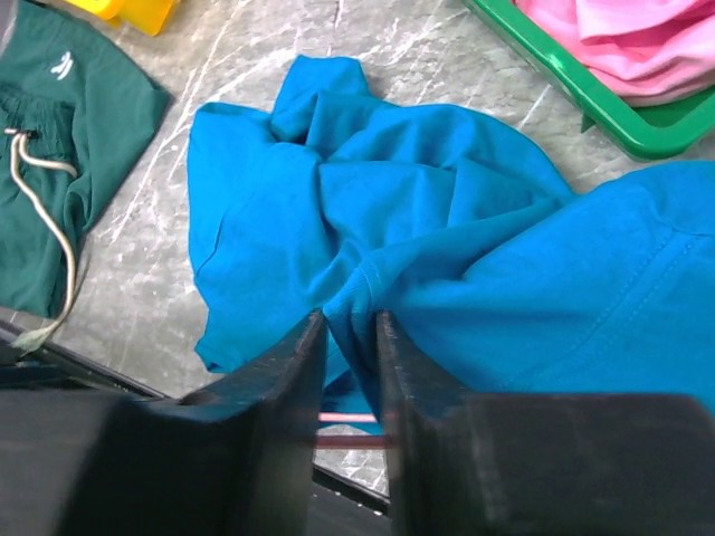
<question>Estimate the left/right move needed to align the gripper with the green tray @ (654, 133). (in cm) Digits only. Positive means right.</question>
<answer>13.7</answer>
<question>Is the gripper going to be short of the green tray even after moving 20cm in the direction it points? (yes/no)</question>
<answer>No</answer>
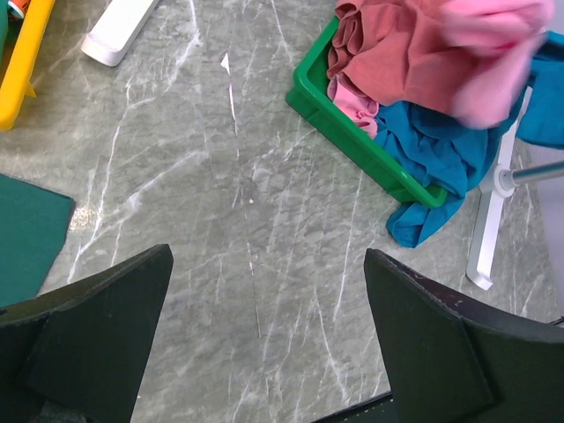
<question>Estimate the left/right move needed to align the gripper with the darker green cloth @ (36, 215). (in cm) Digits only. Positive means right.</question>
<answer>-20.0</answer>
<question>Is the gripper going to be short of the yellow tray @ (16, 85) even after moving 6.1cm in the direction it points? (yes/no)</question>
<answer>Yes</answer>
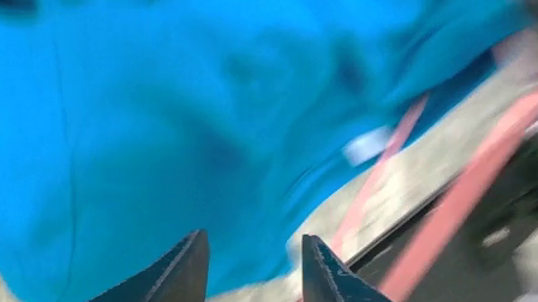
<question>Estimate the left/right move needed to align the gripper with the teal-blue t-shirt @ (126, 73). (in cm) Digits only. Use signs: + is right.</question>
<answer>-5.2</answer>
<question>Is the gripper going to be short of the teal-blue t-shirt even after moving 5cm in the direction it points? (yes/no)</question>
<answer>Yes</answer>
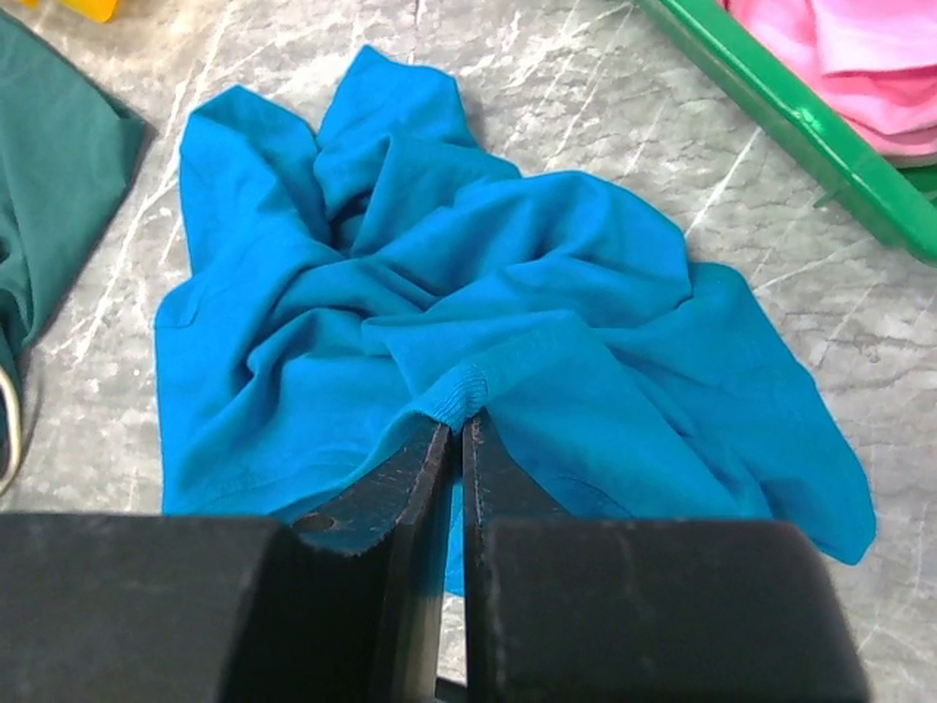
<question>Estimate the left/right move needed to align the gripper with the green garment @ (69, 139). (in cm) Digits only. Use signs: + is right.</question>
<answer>-24.9</answer>
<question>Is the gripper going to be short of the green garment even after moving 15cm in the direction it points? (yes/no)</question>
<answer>Yes</answer>
